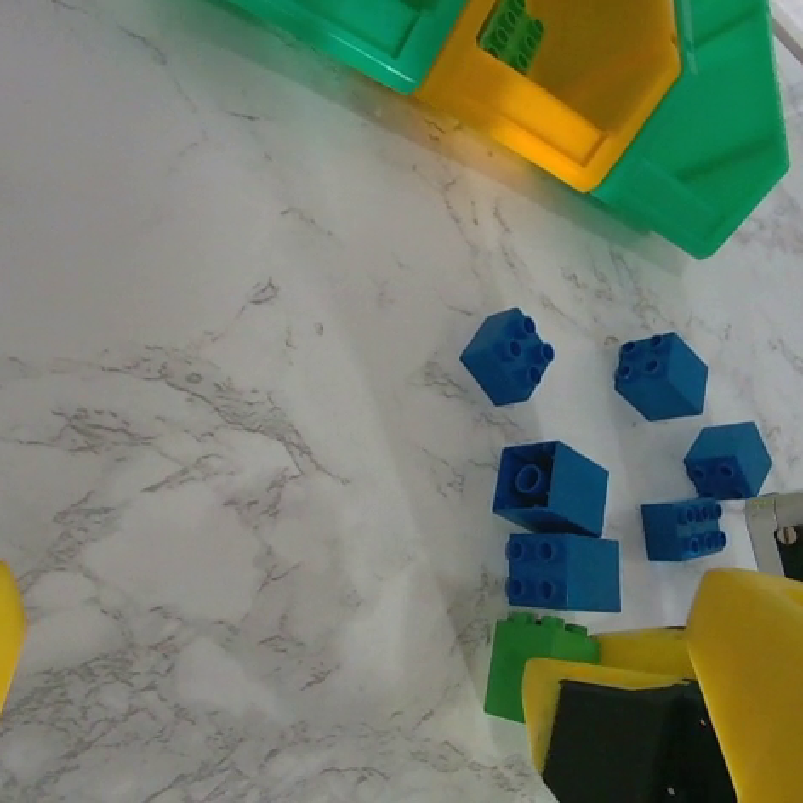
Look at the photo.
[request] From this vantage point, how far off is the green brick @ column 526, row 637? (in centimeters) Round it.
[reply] Around 28 centimeters
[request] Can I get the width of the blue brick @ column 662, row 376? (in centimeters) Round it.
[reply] Around 5 centimeters
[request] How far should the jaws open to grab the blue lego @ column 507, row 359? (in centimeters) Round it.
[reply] Around 4 centimeters
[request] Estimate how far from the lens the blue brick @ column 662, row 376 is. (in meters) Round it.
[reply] Around 0.35 meters
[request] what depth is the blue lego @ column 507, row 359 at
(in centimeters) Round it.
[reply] Around 29 centimeters
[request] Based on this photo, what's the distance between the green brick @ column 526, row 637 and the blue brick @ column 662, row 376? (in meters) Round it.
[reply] Around 0.16 meters
